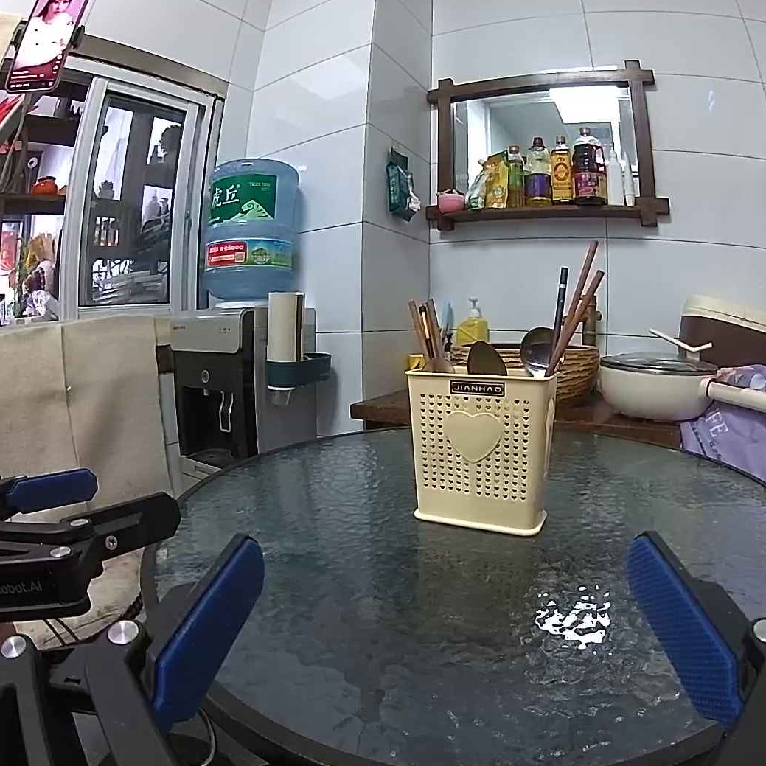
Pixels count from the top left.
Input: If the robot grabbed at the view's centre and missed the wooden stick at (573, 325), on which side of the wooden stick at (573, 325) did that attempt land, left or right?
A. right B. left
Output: B.
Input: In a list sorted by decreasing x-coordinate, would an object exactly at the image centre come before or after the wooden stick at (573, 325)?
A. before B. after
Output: B.
